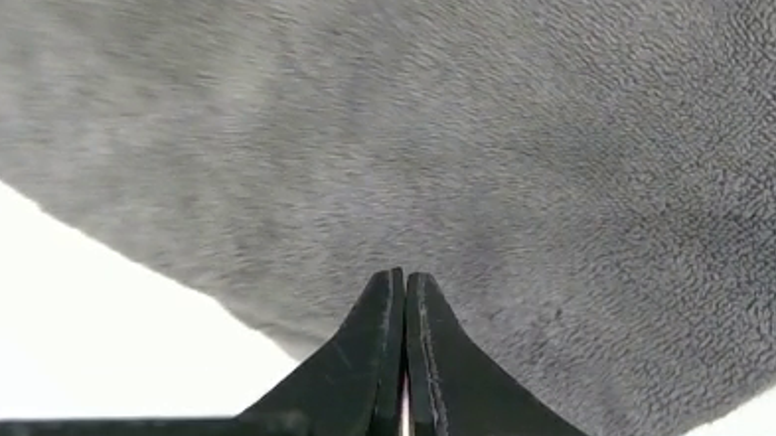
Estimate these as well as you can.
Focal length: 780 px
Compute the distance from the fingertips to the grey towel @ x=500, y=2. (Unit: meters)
about 0.076 metres
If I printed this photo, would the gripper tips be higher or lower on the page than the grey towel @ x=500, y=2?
lower
